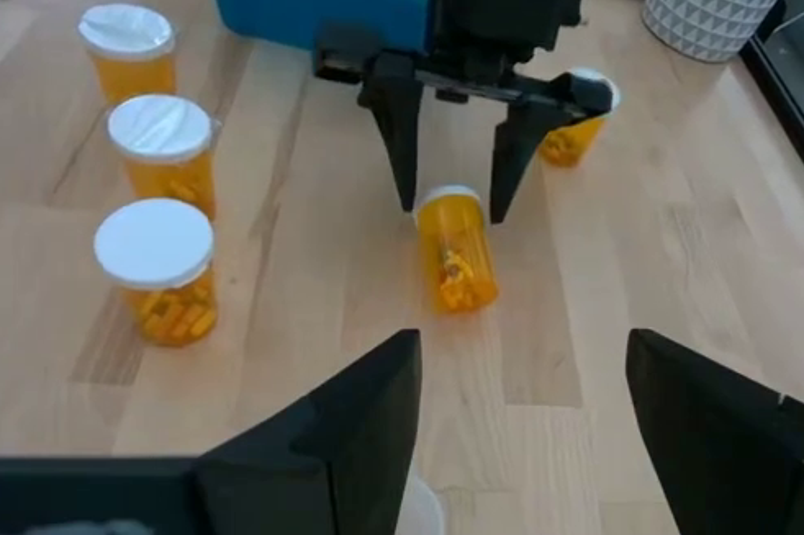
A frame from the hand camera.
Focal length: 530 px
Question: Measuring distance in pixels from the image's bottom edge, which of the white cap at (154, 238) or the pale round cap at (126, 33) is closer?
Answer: The white cap

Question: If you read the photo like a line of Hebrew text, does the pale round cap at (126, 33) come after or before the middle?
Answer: After

